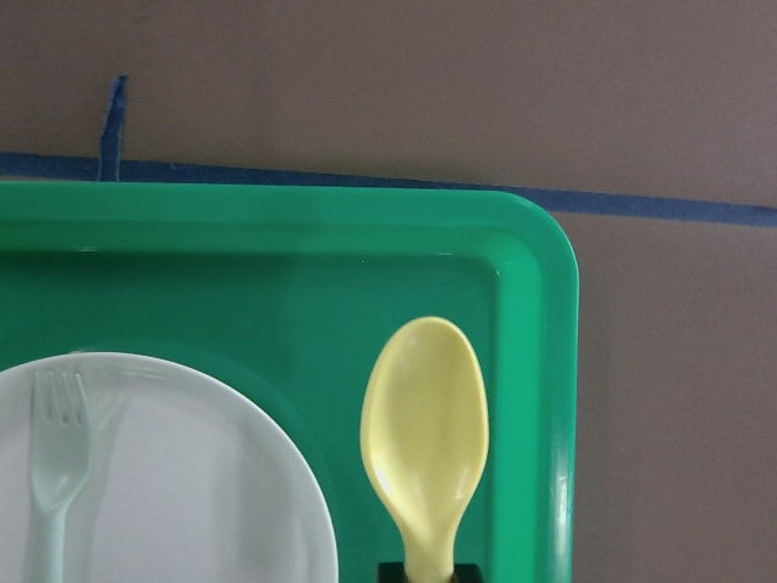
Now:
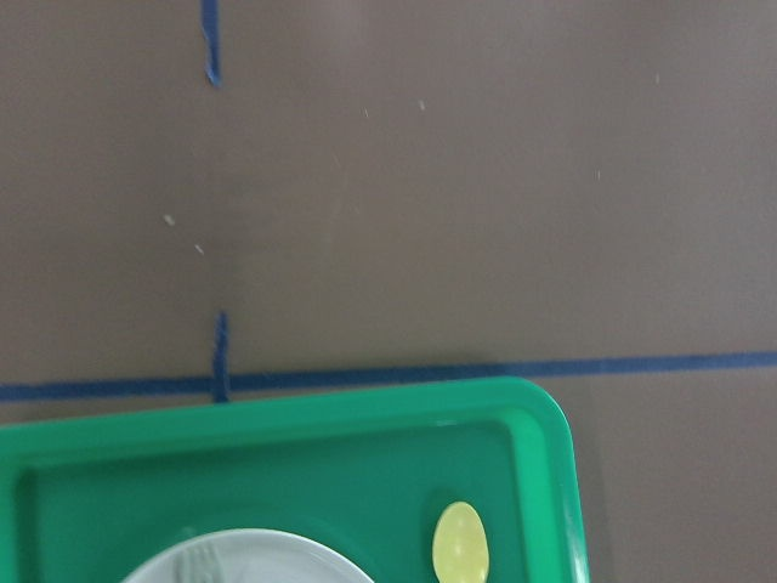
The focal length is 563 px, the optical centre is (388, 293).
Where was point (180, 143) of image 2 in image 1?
out of view
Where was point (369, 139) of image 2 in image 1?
out of view
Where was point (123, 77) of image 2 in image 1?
out of view
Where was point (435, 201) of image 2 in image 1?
out of view
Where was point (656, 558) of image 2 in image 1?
[665, 456]
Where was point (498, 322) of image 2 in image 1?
[498, 128]
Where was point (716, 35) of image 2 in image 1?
out of view
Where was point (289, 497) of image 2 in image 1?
[194, 328]
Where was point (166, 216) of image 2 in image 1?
out of view
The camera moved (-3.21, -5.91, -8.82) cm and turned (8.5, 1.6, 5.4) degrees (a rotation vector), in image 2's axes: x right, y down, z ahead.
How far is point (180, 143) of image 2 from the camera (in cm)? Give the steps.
Same point in image 1: out of view, so can't triangulate
Depth by eye ≈ 34.7 cm
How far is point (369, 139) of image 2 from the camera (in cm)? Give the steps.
Same point in image 1: out of view, so can't triangulate
Depth by eye ≈ 36.2 cm
